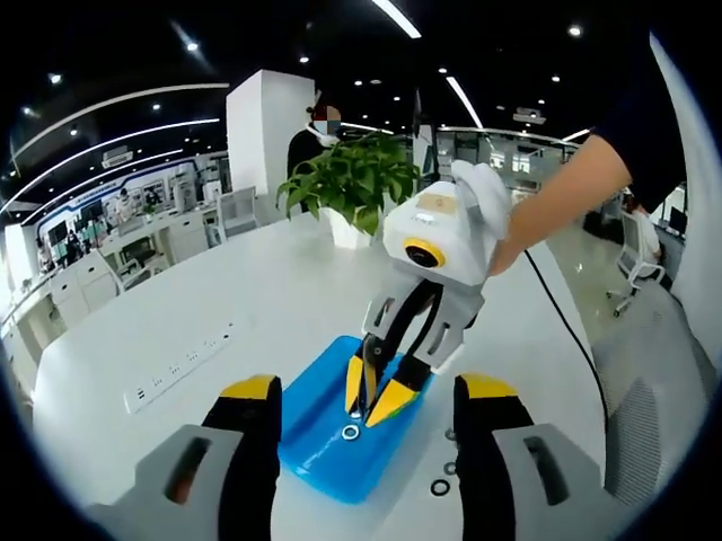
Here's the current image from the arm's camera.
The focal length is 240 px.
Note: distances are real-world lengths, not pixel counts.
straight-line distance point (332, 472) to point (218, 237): 260cm
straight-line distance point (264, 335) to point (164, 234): 255cm
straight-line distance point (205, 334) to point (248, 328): 9cm
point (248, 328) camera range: 38cm
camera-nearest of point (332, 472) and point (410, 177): point (332, 472)
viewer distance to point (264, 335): 36cm
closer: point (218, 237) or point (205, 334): point (205, 334)
